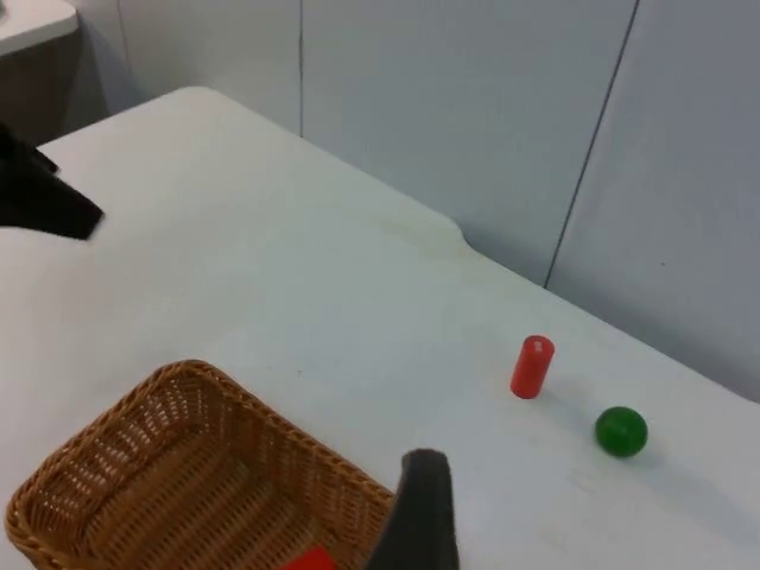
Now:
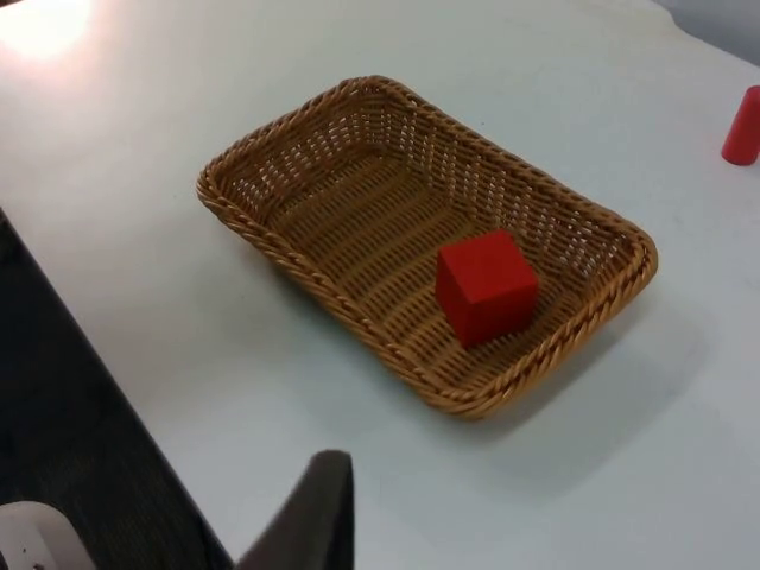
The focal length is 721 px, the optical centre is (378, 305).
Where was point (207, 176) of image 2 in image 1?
[15, 510]
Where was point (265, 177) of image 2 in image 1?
[79, 485]
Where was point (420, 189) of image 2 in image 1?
[242, 470]
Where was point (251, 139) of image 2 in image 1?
[64, 450]
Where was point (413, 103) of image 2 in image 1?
[230, 390]
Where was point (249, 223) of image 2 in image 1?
[63, 569]
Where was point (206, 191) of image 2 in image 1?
[16, 531]
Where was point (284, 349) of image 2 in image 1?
out of view
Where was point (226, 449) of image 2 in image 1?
out of view
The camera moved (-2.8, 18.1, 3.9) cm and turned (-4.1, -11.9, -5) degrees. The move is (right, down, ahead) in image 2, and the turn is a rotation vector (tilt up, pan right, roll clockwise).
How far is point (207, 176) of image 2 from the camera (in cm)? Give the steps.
Same point in image 1: (15, 510)
Lens distortion: small
Without the rotation = (15, 510) rotated by (4.1, 11.9, 5) degrees = (179, 419)
Disparity in y = 419 - 176 = 243 px
Pixels from centre = 419 - 305 = 114 px
Depth = (focal length * move down - pixels from centre * move ahead) / disparity = (721 * 18.1 - 114 * 3.9) / 243 = (13050.1 - 444.6) / 243 = 12605.5 / 243 = 51.9 cm
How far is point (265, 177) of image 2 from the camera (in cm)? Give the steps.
Same point in image 1: (79, 485)
Lens distortion: small
Without the rotation = (79, 485) rotated by (4.1, 11.9, 5) degrees = (234, 403)
Disparity in y = 403 - 177 = 226 px
Pixels from centre = 403 - 305 = 98 px
Depth = (focal length * move down - pixels from centre * move ahead) / disparity = (721 * 18.1 - 98 * 3.9) / 226 = (13050.1 - 382.2) / 226 = 12667.9 / 226 = 56.1 cm
